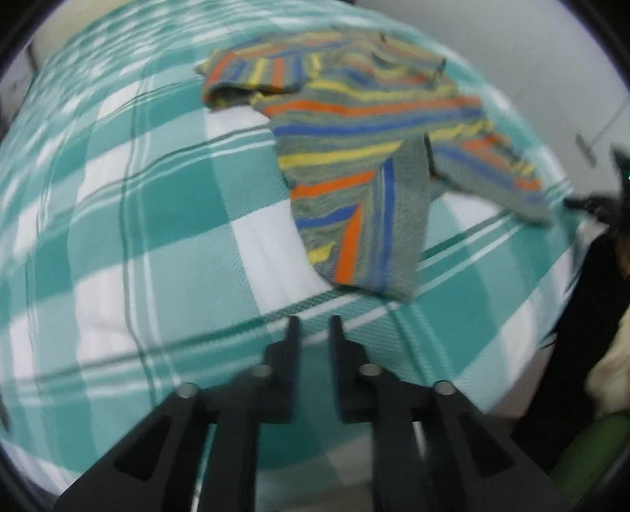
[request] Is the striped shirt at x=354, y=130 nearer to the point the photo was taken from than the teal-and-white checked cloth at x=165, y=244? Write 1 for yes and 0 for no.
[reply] 0
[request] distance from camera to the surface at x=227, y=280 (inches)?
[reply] I'd estimate 6.4 inches.
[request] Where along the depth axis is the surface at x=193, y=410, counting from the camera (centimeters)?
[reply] About 5.8 centimeters from the camera.
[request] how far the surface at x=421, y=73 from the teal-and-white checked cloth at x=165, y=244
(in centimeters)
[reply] Approximately 42.5 centimeters.
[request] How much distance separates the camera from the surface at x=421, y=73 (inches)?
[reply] 10.7 inches.
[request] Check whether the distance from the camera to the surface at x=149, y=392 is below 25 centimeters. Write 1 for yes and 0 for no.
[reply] 1
